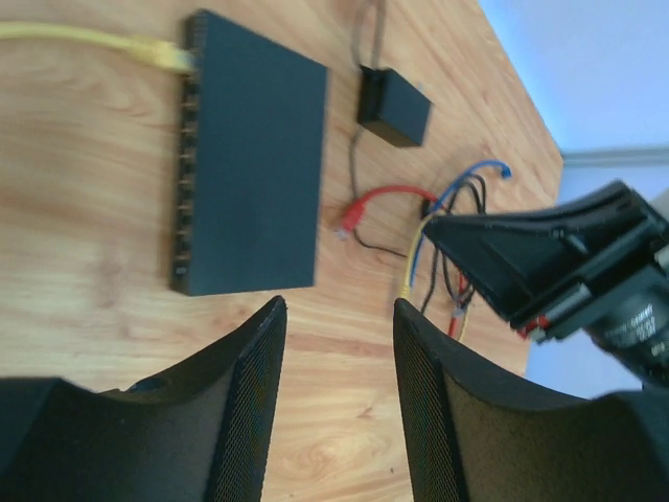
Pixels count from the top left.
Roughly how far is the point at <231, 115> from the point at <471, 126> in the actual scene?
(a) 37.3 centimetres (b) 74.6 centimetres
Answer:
(a)
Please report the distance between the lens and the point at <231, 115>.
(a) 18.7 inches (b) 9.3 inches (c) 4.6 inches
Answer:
(b)
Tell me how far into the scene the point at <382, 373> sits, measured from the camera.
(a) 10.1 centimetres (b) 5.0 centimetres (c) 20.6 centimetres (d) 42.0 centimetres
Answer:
(d)
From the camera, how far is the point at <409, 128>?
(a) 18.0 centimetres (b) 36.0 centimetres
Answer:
(b)
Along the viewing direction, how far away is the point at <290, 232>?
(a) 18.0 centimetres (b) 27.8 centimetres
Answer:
(b)
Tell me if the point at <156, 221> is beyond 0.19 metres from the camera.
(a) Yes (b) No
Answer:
(a)
